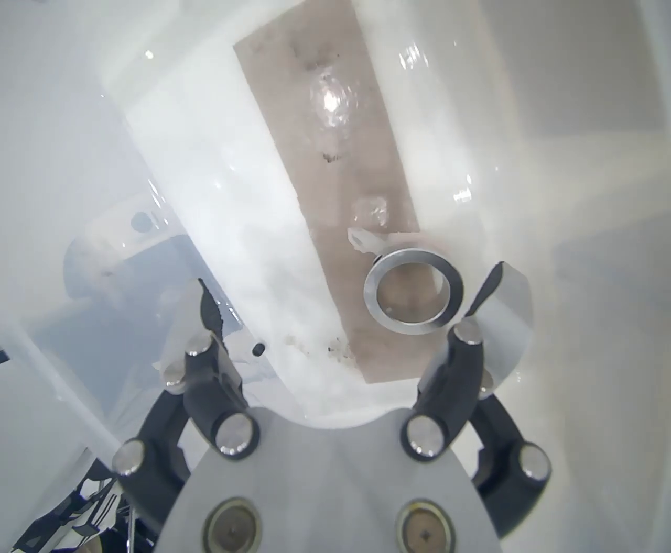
Next: the surface at (608, 349) or the surface at (529, 390), which is closer to the camera? Use a full sentence.
Out of the surface at (608, 349) and the surface at (529, 390), closest to the camera is the surface at (608, 349).
So how far away from us is the surface at (603, 151) in this picture? Use a full sentence.
The depth at the surface at (603, 151) is 10.3 centimeters.
Depth of the surface at (174, 293) from the viewer? Use a full sentence.
From where the picture was taken, the surface at (174, 293) is about 18.2 centimeters away.
Estimate depth: the surface at (87, 462). Use a full sentence.
The camera sees the surface at (87, 462) at a depth of 32.6 centimeters.
Determine the distance from the surface at (150, 322) to the surface at (594, 334). Use a full sentence.
The direct distance between the surface at (150, 322) and the surface at (594, 334) works out to 30.5 centimeters.
What is the direct line distance between the surface at (603, 151) and the surface at (529, 390)? Use a full sentence.
The surface at (529, 390) lies at a distance from the surface at (603, 151) of about 14.1 centimeters.
Which is further into the scene, the surface at (594, 334) or the surface at (150, 322)? Use a full sentence.
Comparing the surface at (150, 322) and the surface at (594, 334), the more distant object is the surface at (150, 322).
Estimate the true distance between the surface at (608, 349) and the surface at (174, 293). Reply in plain English.
Straight-line distance, the surface at (608, 349) to the surface at (174, 293): 28.3 centimeters.
